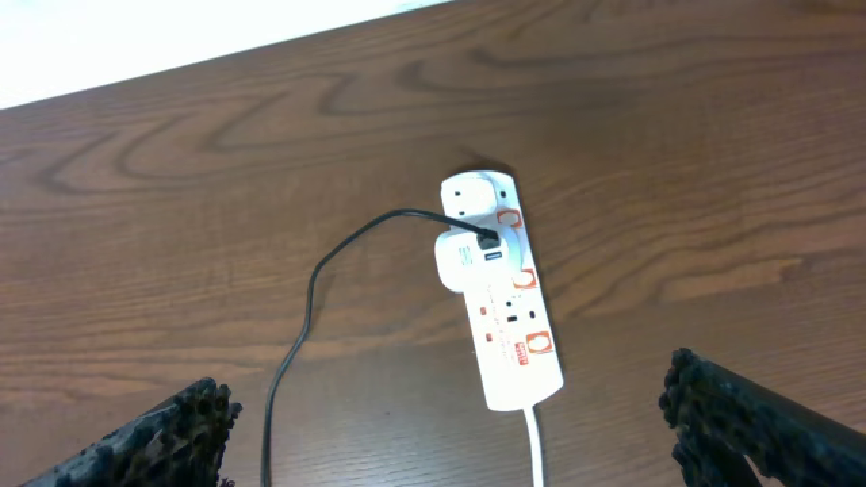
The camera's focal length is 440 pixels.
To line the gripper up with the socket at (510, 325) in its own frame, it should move 6.7 centimeters to the right and 14.5 centimeters down.
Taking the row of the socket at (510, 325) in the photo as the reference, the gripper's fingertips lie below it.
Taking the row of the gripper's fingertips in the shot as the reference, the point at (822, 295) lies above it.
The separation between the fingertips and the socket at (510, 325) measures 28.4 centimeters.
